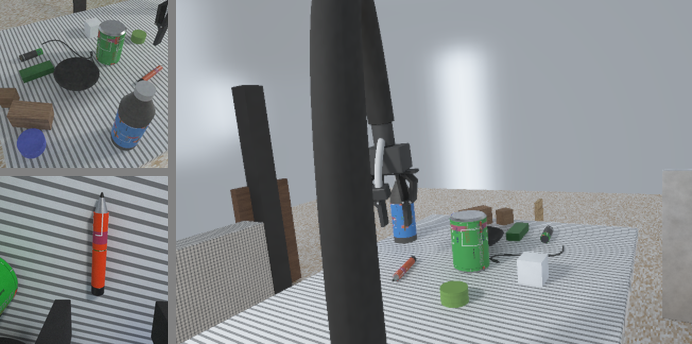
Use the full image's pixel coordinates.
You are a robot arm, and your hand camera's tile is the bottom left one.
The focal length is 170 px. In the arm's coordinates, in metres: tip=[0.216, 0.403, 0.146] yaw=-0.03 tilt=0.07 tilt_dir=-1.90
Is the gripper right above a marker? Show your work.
Marker: pixel (99, 246)
Where the gripper would land: (105, 252)
Gap right in the picture: about -0.006 m
Gap up in the picture: about 0.008 m
Picture right, in the arm's axes = (cos(yaw), sin(yaw)) = (cos(-0.03), sin(-0.03)) = (1.000, -0.030)
Picture up, in the arm's axes = (-sin(yaw), cos(yaw)) = (0.030, 1.000)
Move = gap right * picture right + gap up * picture up = -0.006 * (1.000, -0.030) + 0.008 * (0.030, 1.000) = (-0.006, 0.008) m
Target = tip + move = (0.216, 0.403) + (-0.006, 0.008) = (0.210, 0.411) m
Length of the move = sqrt((-0.006)^2 + 0.008^2) = 0.010 m
Lined up (within 0.02 m)? 0.010 < 0.02, so yes
